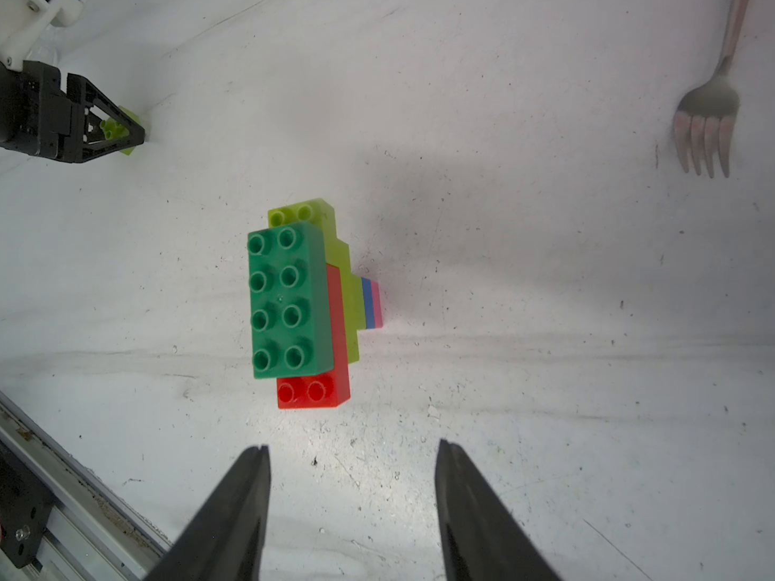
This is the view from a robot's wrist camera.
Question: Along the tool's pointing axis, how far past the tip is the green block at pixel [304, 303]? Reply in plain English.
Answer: 71 mm more.

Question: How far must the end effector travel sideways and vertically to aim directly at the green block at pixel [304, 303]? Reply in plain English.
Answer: Approximately 21 mm left and 2 mm up.

